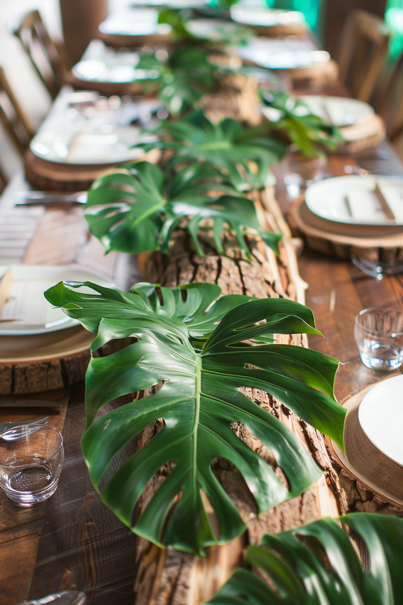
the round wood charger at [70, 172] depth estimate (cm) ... 173.7
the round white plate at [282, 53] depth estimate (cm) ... 267.5
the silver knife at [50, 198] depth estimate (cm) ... 167.9
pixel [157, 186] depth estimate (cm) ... 151.5
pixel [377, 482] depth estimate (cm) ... 108.6
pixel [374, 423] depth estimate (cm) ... 112.7
